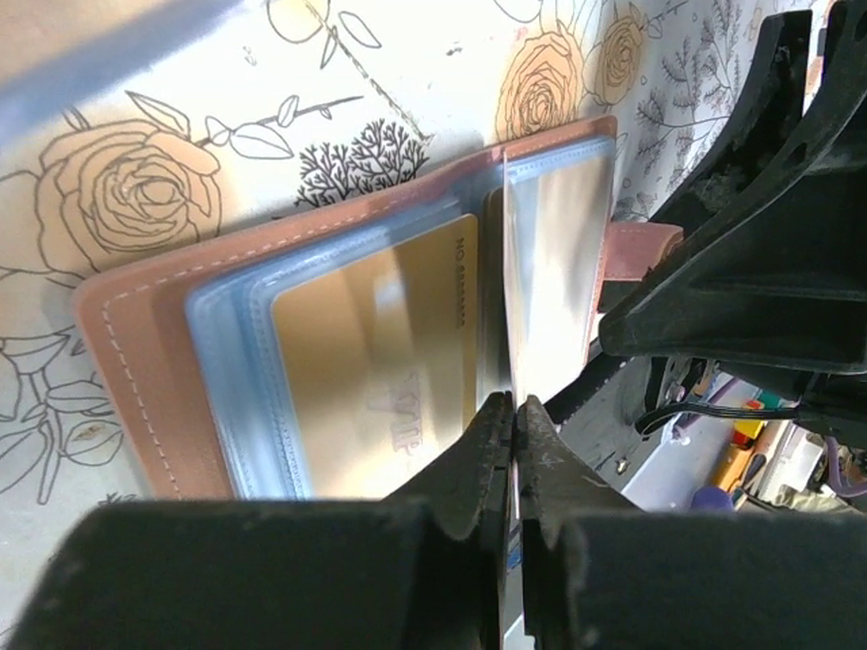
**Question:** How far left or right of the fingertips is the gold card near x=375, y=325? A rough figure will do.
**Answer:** left 1 inch

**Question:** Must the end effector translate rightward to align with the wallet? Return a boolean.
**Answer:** false

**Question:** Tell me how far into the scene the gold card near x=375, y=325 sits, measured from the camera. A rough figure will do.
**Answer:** around 5 inches

